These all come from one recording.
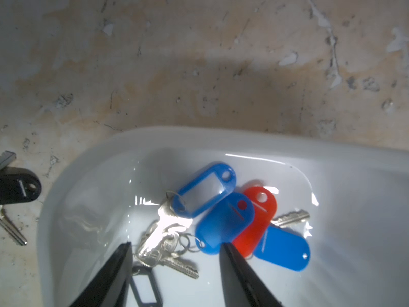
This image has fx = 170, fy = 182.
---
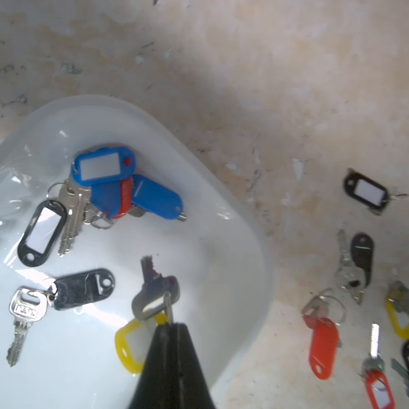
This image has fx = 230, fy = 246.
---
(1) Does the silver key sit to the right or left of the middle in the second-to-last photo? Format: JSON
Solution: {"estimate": "right"}
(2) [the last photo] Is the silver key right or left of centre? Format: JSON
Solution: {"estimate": "left"}
